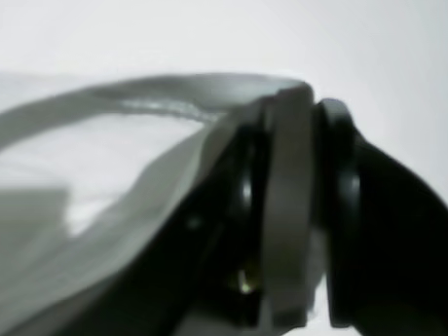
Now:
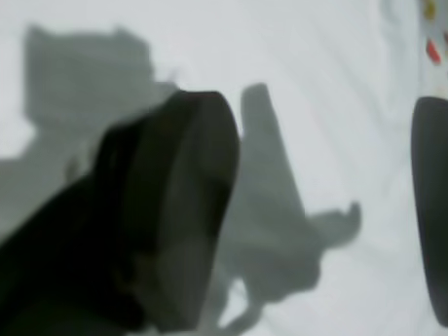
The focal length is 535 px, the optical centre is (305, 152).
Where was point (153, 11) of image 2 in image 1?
out of view
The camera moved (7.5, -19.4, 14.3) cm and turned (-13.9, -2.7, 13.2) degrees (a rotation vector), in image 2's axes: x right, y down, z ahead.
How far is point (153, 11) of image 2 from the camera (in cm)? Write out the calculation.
In image 1: out of view, so can't triangulate
Depth by eye ≈ 22.5 cm
